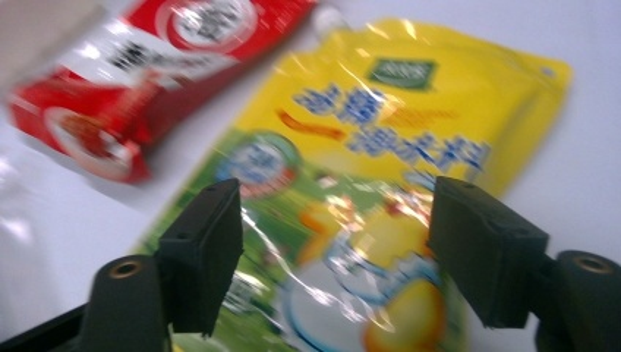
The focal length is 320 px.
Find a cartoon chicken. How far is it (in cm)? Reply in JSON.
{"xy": [363, 304], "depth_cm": 10.4}
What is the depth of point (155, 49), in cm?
25.9
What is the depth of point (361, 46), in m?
0.183
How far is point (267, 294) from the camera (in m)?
0.112
